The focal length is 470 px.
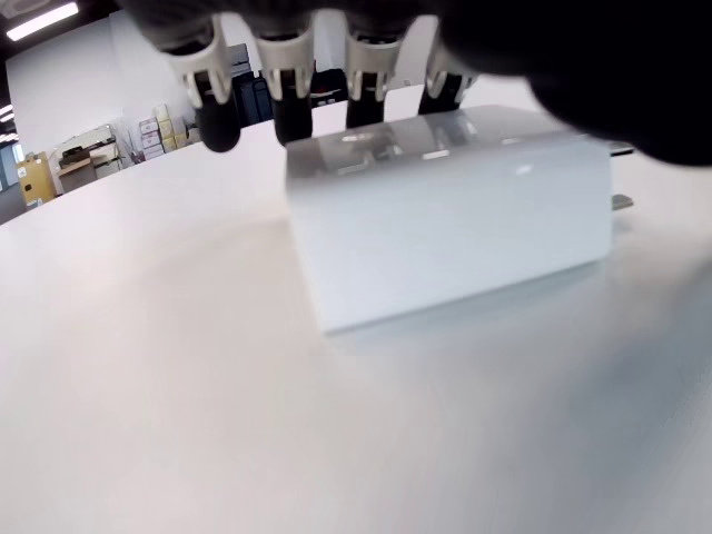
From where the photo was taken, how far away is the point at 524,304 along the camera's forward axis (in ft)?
0.360

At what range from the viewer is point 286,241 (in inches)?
6.86

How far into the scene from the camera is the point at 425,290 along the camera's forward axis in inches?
4.44

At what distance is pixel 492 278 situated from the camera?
4.49 inches

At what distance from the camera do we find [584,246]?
11.5 centimetres

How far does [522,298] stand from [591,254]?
27 millimetres

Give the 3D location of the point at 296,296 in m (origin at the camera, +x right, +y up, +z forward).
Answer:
(-0.017, -0.006, 0.135)

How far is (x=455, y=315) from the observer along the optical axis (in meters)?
0.111

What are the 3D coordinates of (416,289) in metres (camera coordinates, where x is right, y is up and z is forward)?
(0.015, -0.003, 0.112)

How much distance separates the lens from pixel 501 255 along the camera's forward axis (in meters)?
0.111

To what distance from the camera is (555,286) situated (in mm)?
114
